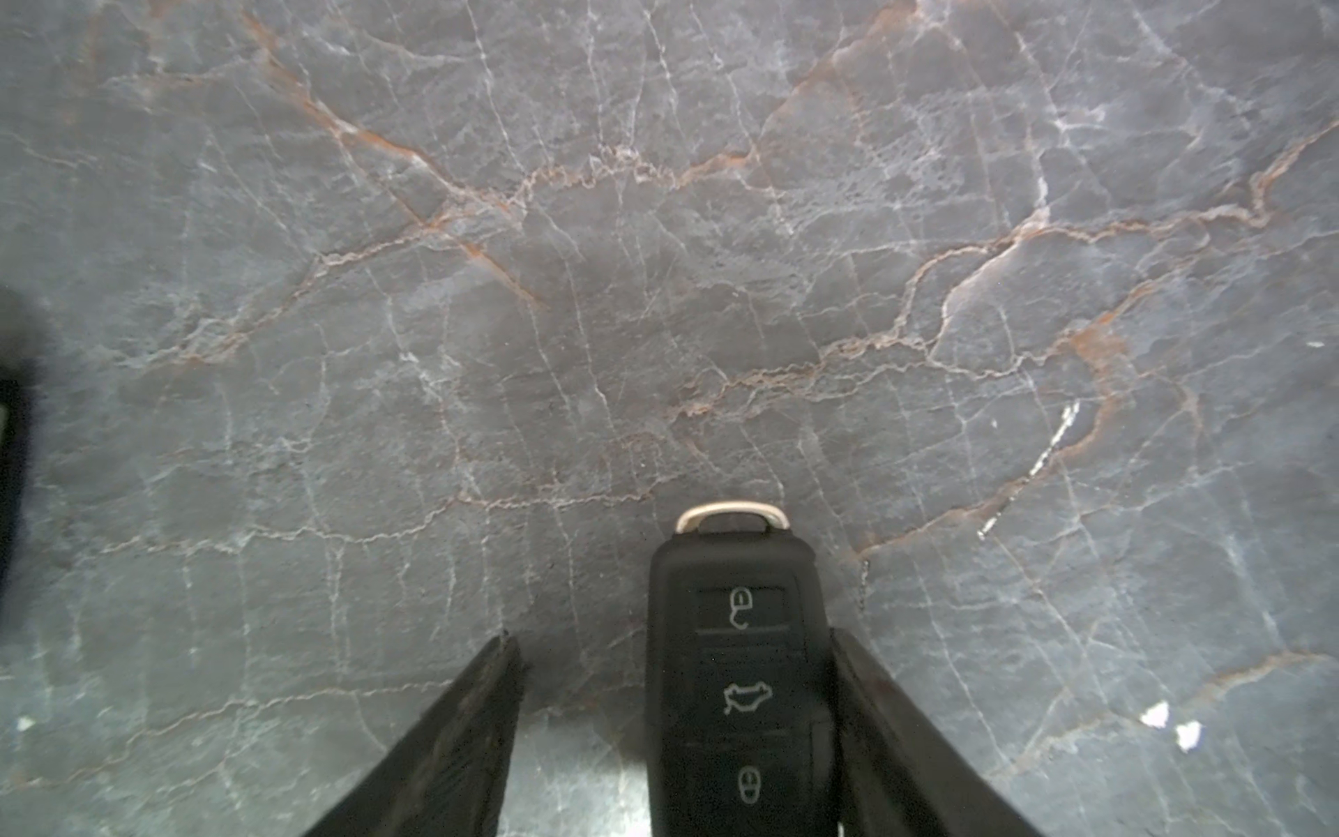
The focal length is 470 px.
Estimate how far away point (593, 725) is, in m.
0.09
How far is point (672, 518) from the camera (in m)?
0.09
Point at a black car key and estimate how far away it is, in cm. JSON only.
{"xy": [741, 742], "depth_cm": 7.5}
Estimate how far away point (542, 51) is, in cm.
10.1
